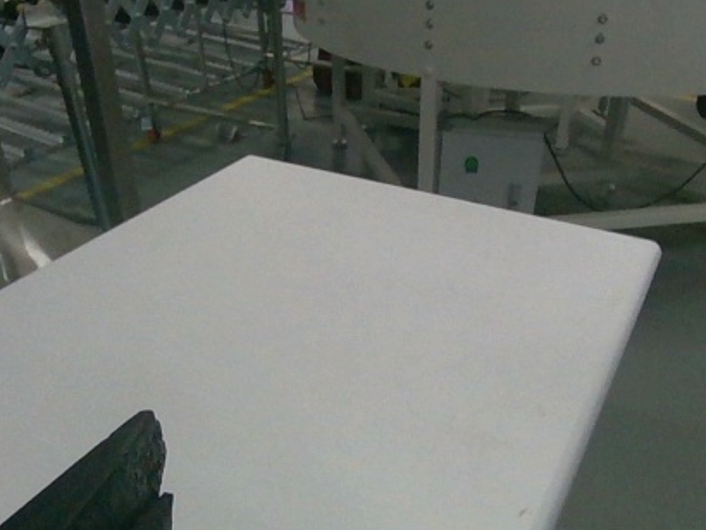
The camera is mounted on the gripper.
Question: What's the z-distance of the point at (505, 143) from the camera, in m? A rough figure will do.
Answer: about 1.71 m

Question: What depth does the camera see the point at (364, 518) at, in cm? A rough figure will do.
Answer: about 39 cm

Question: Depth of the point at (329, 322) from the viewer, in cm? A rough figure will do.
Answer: about 56 cm

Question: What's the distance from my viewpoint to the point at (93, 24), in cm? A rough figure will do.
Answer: about 102 cm

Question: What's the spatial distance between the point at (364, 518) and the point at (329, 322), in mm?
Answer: about 199 mm

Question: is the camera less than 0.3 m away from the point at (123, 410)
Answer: no

